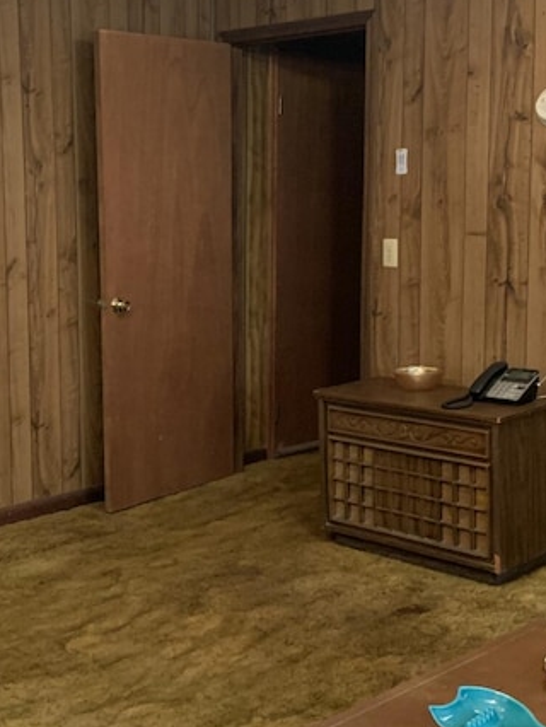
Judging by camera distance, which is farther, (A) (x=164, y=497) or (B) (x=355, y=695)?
(A) (x=164, y=497)

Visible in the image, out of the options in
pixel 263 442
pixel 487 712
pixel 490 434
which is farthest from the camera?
pixel 263 442

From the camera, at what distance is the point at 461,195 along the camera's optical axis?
4.59 meters

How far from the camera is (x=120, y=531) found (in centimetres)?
467

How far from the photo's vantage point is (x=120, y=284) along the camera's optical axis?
4842 mm

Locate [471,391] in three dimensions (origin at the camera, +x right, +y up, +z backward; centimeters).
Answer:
(74, -10, -430)

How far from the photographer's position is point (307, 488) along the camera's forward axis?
17.5 feet

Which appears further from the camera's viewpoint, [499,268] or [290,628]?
[499,268]

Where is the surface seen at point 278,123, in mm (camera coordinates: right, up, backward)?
(29, 1196, -5660)

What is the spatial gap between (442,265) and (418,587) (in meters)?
1.35

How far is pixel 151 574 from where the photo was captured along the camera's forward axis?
416cm

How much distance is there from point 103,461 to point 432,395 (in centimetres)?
152

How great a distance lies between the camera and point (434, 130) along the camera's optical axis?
4.64 meters

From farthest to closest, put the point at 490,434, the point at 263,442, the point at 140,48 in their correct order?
the point at 263,442 → the point at 140,48 → the point at 490,434

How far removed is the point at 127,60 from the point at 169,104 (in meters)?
0.30

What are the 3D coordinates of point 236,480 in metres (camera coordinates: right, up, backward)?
(-0.18, -0.56, -5.47)

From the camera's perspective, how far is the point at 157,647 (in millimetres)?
3501

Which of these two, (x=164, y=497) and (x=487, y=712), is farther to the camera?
(x=164, y=497)

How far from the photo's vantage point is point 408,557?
4367 millimetres

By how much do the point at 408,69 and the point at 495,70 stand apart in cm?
41

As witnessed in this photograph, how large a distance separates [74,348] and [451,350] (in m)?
1.62

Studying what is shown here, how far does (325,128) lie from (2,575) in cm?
297

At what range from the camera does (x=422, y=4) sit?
4606 millimetres
